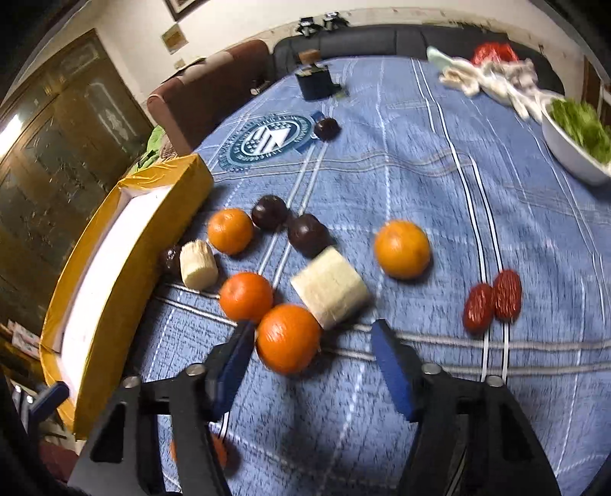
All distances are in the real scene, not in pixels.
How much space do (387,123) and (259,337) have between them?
0.245m

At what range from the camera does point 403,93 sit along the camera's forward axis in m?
0.263

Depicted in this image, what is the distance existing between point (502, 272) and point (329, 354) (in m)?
0.110

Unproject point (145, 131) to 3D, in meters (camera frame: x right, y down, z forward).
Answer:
(-2.173, -1.716, 2.128)

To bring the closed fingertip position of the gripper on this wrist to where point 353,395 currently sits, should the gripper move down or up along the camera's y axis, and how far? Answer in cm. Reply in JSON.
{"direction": "down", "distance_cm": 3.2}

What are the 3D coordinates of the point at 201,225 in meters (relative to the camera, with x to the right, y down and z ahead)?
(-0.109, -0.036, 0.211)

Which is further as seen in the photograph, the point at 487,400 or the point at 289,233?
the point at 289,233

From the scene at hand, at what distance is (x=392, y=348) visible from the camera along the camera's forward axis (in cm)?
8.6

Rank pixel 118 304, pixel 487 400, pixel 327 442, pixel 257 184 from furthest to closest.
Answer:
pixel 257 184, pixel 118 304, pixel 327 442, pixel 487 400

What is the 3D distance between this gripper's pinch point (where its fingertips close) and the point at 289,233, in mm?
62

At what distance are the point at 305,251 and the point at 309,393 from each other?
87 millimetres

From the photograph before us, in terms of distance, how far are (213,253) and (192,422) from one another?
15.6 cm

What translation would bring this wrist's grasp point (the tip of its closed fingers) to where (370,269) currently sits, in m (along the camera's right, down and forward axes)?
(0.035, -0.032, 0.012)

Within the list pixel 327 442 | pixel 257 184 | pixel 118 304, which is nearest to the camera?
pixel 327 442

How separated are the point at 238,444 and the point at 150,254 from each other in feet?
0.536

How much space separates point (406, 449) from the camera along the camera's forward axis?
0.082 meters

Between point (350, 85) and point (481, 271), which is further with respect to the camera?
point (350, 85)

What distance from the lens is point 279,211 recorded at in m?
0.173

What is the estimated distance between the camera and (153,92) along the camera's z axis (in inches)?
29.09

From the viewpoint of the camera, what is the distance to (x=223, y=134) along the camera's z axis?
0.319 m

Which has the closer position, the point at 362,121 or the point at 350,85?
the point at 362,121

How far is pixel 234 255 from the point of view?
0.178 metres

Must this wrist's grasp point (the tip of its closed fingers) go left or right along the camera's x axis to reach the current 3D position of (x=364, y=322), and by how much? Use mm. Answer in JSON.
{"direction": "right", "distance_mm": 28}

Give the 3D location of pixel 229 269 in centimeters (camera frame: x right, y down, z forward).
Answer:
(-6.3, 0.5, 17.2)

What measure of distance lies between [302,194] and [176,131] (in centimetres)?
121.8

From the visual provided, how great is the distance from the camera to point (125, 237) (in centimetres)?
24.0

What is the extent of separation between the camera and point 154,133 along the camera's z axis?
1691 millimetres
